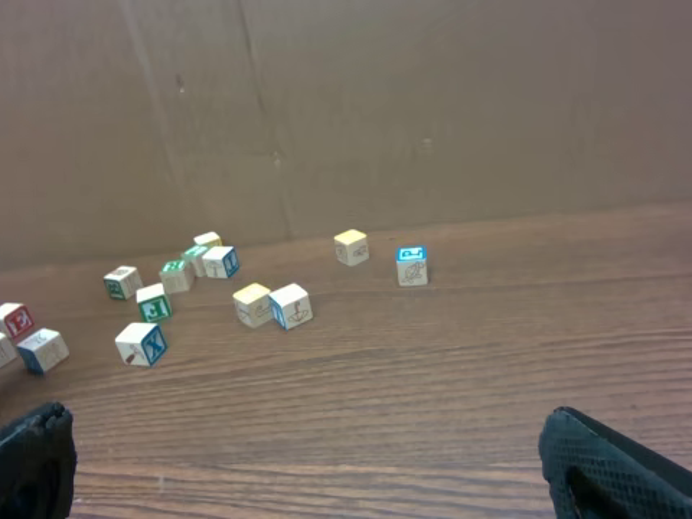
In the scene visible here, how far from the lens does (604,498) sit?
79 millimetres

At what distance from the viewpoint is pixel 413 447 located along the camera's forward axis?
31.0cm

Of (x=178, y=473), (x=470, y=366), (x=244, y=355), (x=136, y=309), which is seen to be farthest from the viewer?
(x=136, y=309)

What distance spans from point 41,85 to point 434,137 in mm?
523

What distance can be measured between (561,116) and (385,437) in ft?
1.41

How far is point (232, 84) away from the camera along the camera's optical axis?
1.865 feet

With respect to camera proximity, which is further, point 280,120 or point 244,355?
point 280,120

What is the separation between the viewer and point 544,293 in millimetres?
447

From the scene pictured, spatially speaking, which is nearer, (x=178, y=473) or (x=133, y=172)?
(x=178, y=473)

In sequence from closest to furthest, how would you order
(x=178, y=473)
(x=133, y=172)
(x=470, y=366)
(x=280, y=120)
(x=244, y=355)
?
(x=178, y=473) < (x=470, y=366) < (x=244, y=355) < (x=280, y=120) < (x=133, y=172)

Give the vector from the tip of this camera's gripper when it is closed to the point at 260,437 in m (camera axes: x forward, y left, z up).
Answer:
(0.242, 0.057, -0.095)

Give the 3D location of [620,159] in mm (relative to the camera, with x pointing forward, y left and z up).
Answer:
(568, -323, 118)

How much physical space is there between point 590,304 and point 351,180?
31.5cm

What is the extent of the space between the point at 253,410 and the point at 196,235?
0.38 metres

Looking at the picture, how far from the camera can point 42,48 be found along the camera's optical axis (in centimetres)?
57.4

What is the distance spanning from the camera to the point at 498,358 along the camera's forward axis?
0.38m

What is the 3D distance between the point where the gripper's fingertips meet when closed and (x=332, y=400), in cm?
27.6

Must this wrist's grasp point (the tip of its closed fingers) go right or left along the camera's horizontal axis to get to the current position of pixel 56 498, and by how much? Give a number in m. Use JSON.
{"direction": "left", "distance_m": 0.050}

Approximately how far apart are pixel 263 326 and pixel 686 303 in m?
0.37

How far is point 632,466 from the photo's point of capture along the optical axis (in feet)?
0.24

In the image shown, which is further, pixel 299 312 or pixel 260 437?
pixel 299 312

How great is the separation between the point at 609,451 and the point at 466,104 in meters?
0.53

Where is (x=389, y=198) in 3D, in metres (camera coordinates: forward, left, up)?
(0.617, -0.057, 0.080)

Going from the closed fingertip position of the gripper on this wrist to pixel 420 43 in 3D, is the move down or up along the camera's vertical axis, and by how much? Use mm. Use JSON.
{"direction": "up", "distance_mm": 277}

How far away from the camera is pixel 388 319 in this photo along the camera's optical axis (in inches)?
17.53

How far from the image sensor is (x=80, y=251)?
71.9 cm

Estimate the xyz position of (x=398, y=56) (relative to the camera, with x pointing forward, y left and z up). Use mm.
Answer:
(537, -60, 232)
